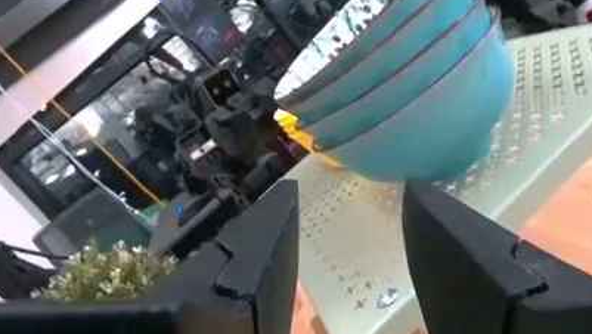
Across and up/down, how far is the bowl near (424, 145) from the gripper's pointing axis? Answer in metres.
0.041 metres to the right / 0.033 metres down
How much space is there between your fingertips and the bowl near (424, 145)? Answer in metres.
~0.116 metres
